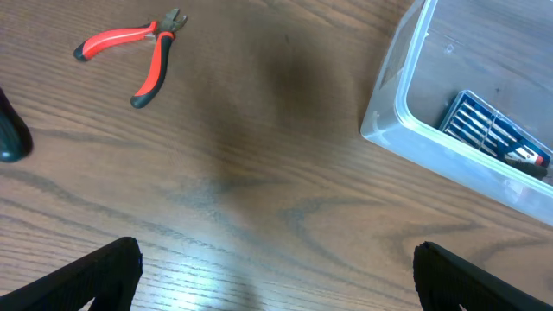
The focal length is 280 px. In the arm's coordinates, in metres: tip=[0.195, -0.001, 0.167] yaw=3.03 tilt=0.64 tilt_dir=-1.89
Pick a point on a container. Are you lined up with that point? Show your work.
Container: pixel (471, 44)
Where the gripper would land if lowered straight down: (249, 221)
Gap right in the picture ~ 0.261 m
Gap up in the picture ~ 0.206 m
Picture right, in the arm's axes = (cos(yaw), sin(yaw)) = (cos(3.03), sin(3.03)) = (-0.994, 0.111)
Picture up, in the arm's axes = (-sin(yaw), cos(yaw)) = (-0.111, -0.994)
Move = gap right * picture right + gap up * picture up = 0.261 * (-0.994, 0.111) + 0.206 * (-0.111, -0.994) = (-0.282, -0.176) m
Target = tip + move = (0.195, -0.001) + (-0.282, -0.176) = (-0.087, -0.177) m
Distance to move = sqrt((-0.282)**2 + (-0.176)**2) = 0.332 m
Lined up (within 0.02 m)? 0.332 >= 0.02, so no
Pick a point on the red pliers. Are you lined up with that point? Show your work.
Red pliers: pixel (110, 38)
Where the gripper would land if lowered straight down: (249, 221)
Gap right in the picture ~ -0.139 m
Gap up in the picture ~ 0.174 m
Picture right, in the arm's axes = (cos(yaw), sin(yaw)) = (cos(3.03), sin(3.03)) = (-0.994, 0.111)
Picture up, in the arm's axes = (-sin(yaw), cos(yaw)) = (-0.111, -0.994)
Move = gap right * picture right + gap up * picture up = -0.139 * (-0.994, 0.111) + 0.174 * (-0.111, -0.994) = (0.119, -0.188) m
Target = tip + move = (0.195, -0.001) + (0.119, -0.188) = (0.314, -0.189) m
Distance to move = sqrt(0.119**2 + (-0.188)**2) = 0.222 m
Lined up (within 0.02 m)? 0.222 >= 0.02, so no
